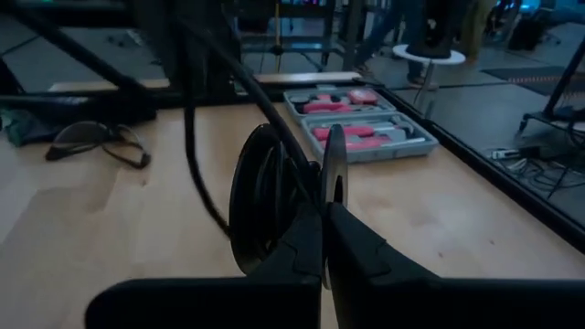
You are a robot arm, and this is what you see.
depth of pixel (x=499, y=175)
0.424 meters
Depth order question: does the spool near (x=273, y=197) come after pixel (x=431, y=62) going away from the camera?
no
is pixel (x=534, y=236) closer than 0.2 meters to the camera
no
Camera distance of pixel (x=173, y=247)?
0.310 meters
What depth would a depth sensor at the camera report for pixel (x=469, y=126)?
2.427 meters
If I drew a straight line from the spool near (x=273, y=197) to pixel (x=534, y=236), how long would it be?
0.377 meters
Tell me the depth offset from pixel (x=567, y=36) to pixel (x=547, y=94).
-1.225 meters
